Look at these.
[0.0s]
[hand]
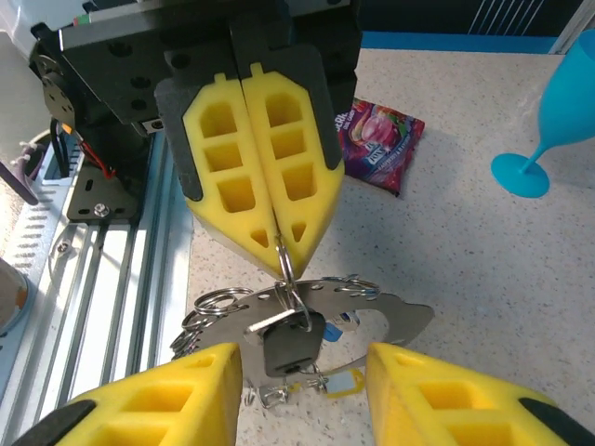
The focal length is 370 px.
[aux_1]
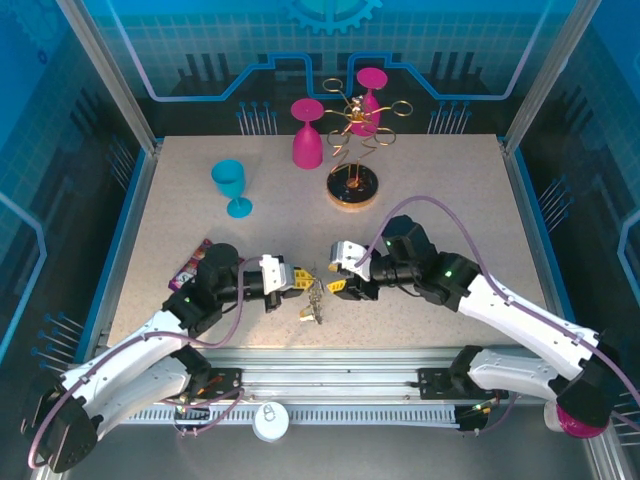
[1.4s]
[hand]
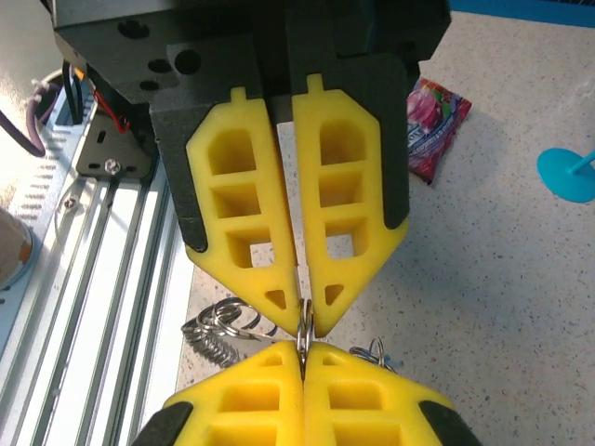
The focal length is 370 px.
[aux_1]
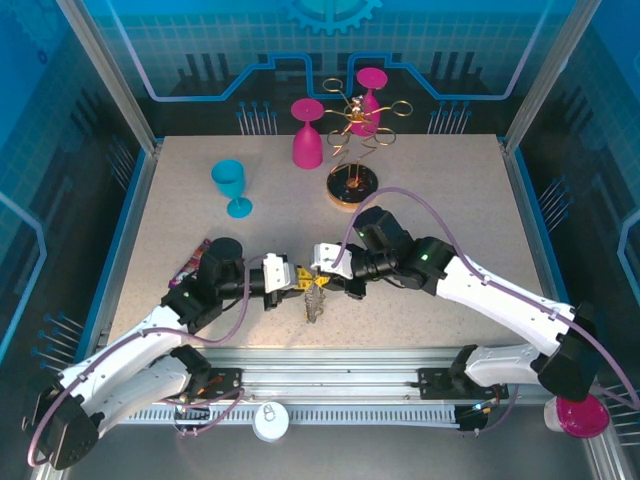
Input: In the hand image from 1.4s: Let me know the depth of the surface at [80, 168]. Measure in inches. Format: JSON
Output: {"estimate_in": 13.6}
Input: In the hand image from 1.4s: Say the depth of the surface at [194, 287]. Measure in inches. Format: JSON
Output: {"estimate_in": 12.4}
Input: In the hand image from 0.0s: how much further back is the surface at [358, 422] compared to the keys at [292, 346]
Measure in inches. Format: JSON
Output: {"estimate_in": 6.1}
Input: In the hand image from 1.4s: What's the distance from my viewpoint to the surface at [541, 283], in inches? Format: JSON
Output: {"estimate_in": 13.9}
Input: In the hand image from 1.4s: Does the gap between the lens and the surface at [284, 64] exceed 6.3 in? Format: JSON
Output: {"estimate": false}
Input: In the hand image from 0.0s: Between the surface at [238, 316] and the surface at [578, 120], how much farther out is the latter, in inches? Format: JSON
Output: {"estimate_in": 8.7}
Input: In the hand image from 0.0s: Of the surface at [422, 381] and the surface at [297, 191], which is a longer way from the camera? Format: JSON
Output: {"estimate": "surface at [297, 191]"}
